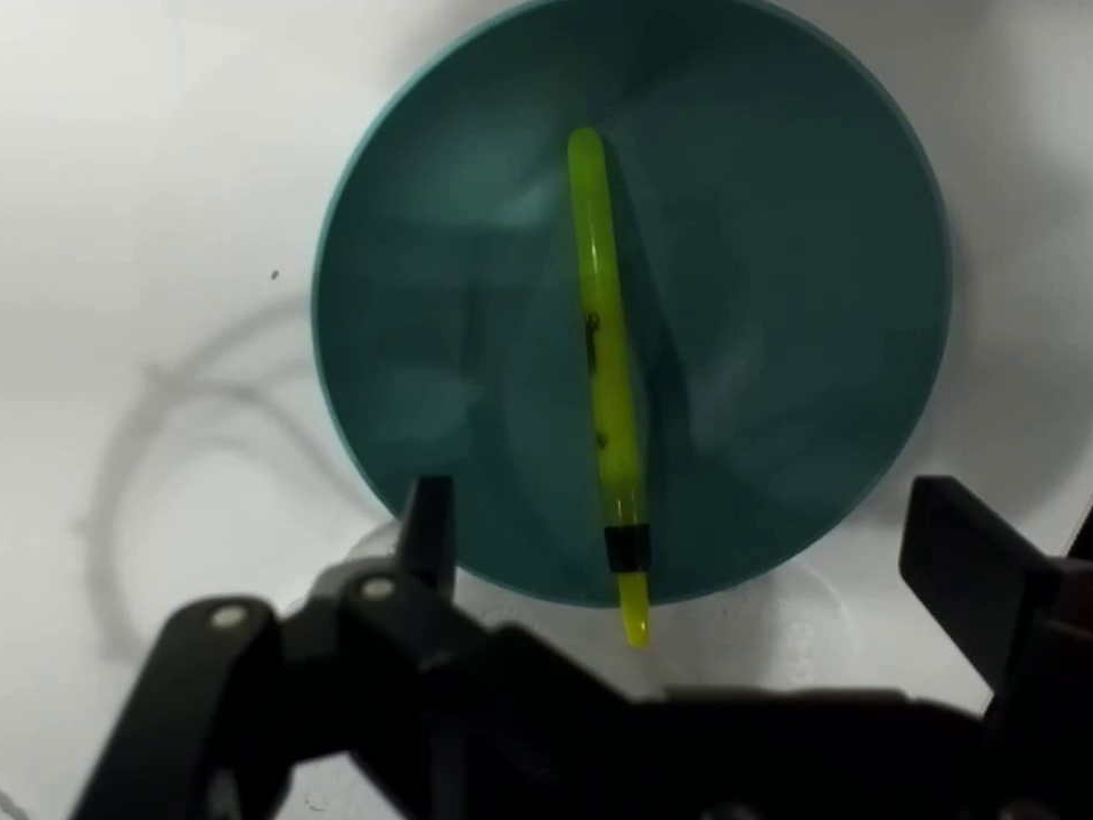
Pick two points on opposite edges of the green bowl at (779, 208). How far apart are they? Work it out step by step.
Actual span ≈ 17.4 cm
Opposite edges: (314, 302), (948, 302)
Span in the image = 948 - 314 = 634 px
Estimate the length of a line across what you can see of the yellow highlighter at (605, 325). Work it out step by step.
Actual span ≈ 16.8 cm
Opposite edges: (585, 127), (638, 646)
Span in the image = √((638 - 585)² + (646 - 127)²) = 522 px
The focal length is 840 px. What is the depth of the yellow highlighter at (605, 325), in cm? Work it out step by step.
Depth = focal length × actual span / span in the image = 840 × 16.8 / 522 = 27.0 cm
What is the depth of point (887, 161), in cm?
22.5
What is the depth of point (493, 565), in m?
0.265
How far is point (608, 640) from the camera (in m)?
0.339
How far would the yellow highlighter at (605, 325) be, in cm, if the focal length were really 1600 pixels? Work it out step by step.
Depth = focal length × actual span / span in the image = 1600 × 16.8 / 522 = 51.5 cm
